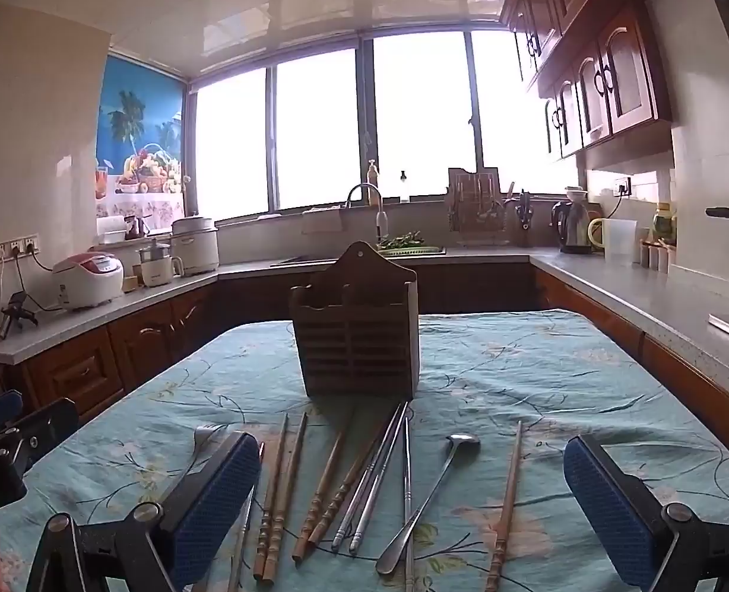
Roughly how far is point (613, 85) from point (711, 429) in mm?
1171

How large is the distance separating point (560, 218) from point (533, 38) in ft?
3.102

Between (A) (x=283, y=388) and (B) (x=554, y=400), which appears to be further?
(A) (x=283, y=388)

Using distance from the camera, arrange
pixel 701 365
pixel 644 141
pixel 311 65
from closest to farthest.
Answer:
pixel 701 365
pixel 644 141
pixel 311 65

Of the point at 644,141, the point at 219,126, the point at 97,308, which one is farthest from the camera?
the point at 219,126

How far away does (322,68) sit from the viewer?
6.955ft

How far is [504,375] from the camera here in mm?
454

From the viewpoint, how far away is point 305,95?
218.4 cm

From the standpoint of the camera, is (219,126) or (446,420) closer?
(446,420)

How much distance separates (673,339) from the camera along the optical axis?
38.6 cm

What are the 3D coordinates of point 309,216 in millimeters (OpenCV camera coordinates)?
(-328, -470, 2110)

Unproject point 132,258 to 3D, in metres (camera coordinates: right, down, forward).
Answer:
(-1.274, -0.227, 1.700)

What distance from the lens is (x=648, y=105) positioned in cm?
70.2

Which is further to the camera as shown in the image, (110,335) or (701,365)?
(110,335)

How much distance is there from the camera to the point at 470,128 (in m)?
2.013

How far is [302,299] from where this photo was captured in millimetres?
460

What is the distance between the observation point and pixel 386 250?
1.663 metres

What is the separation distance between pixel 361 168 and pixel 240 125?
0.980 m

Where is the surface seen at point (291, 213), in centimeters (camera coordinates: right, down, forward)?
(-47.6, -53.4, 228.7)

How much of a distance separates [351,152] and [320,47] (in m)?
0.827

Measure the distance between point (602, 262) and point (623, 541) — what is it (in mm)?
1331

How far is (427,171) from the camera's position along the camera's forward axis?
211.4 centimetres

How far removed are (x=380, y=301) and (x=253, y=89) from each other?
244.7cm
